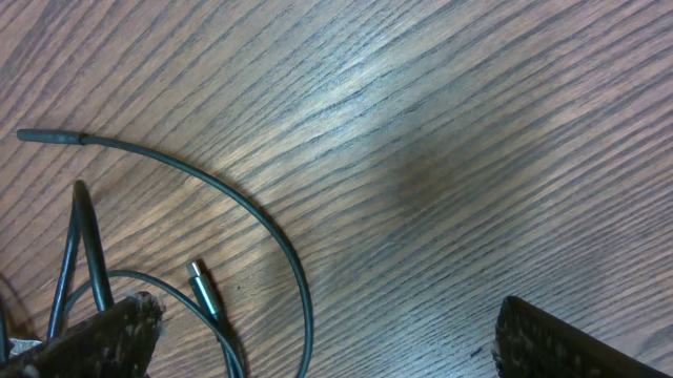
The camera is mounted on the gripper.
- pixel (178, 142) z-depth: 6.6 in.
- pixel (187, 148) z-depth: 6.6 in.
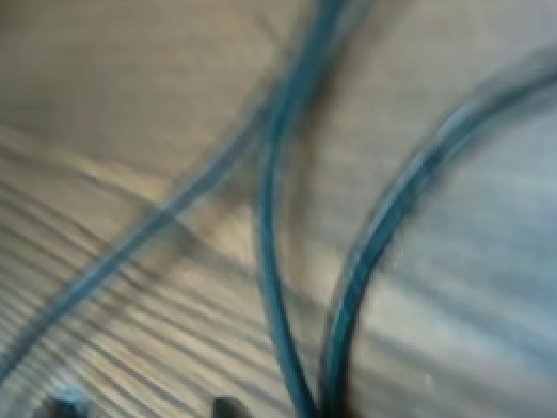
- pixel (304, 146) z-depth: 6.0 in.
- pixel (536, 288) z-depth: 5.0 in.
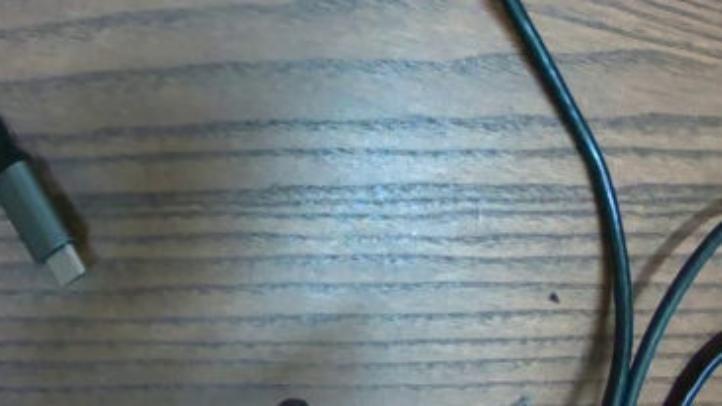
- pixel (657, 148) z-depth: 7.2 in.
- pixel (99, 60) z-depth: 6.2 in.
